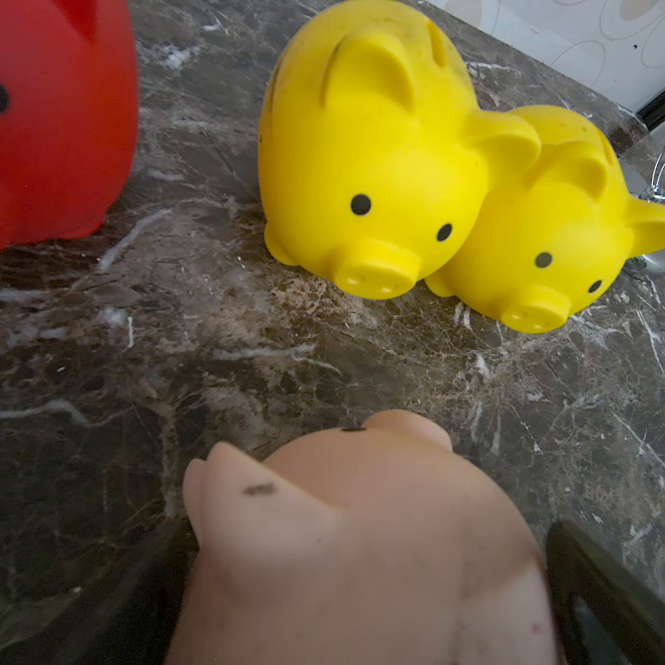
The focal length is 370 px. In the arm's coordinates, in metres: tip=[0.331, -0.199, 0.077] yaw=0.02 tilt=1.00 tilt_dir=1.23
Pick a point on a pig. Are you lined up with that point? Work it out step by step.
Pig: pixel (384, 155)
Where the gripper would land if lowered straight down: (363, 542)
Error right in the picture ≈ -0.002 m
Error up in the picture ≈ 0.108 m
Picture right, in the arm's axes = (cos(yaw), sin(yaw)) = (cos(0.02), sin(0.02)) = (1.000, 0.020)
Picture up, in the arm's axes = (-sin(yaw), cos(yaw)) = (-0.020, 1.000)
Move = error right * picture right + error up * picture up = -0.002 * (1.000, 0.020) + 0.108 * (-0.020, 1.000) = (-0.004, 0.108) m
Goal = tip + move = (0.331, -0.199) + (-0.004, 0.108) = (0.327, -0.091) m
Distance to move = sqrt((-0.004)^2 + 0.108^2) = 0.108 m
Lined up (within 0.02 m)? 0.108 >= 0.02, so no
